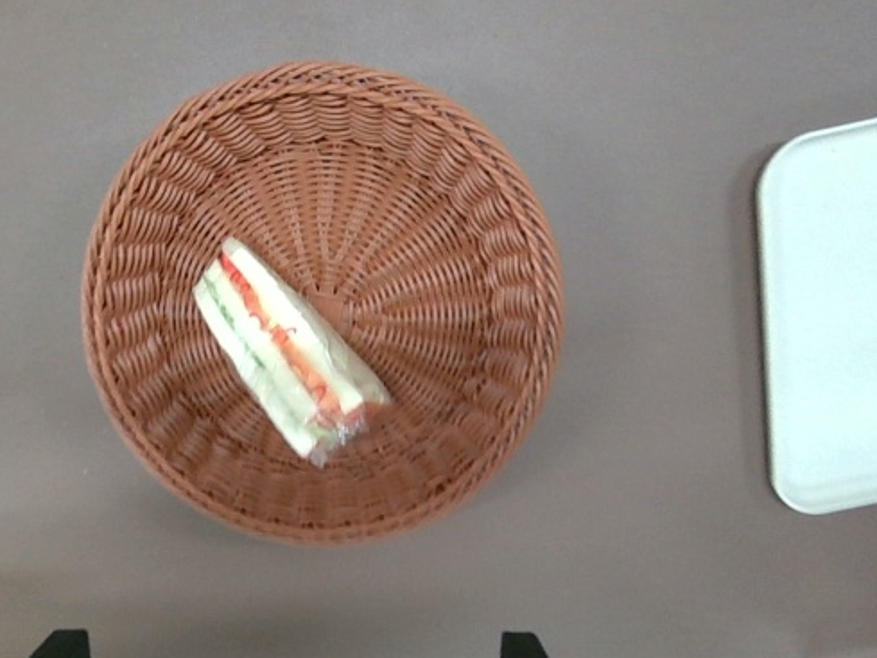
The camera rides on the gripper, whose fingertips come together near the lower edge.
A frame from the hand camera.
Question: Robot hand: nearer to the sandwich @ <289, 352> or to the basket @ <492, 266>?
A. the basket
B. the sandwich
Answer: B

